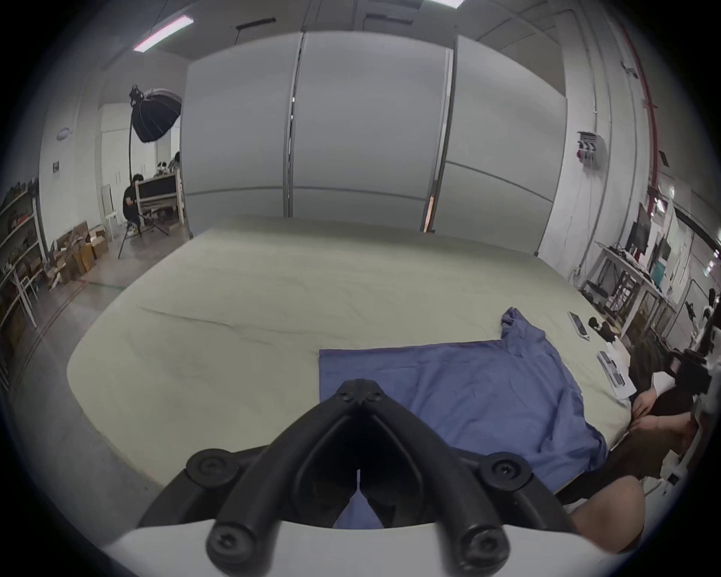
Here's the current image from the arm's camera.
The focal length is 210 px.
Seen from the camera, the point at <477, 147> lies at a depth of 113.6 centimeters.
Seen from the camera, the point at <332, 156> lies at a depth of 122.3 centimeters.
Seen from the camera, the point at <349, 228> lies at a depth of 97.7 centimeters.
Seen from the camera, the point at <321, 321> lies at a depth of 45.3 centimeters.
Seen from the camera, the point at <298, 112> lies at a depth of 103.8 centimeters.
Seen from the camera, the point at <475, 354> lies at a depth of 41.2 centimeters.
